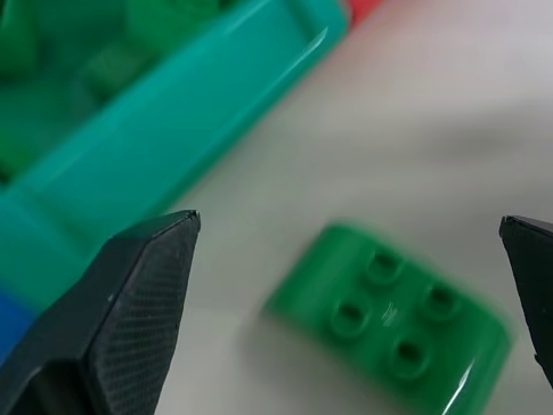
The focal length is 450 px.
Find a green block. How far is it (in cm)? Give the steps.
Pixel: (396, 324)
Edge pixels: (302, 255), (489, 394)
Size in pixels = √((489 - 302)² + (394 - 255)²) = 233 px
Actual size ≈ 6.6 cm
Distance from the camera = focal length × actual size / size in pixels = 450 × 6.6 / 233 = 12.7 cm
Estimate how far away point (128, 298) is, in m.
0.065
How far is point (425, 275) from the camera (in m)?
0.133
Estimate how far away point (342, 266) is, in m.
0.138
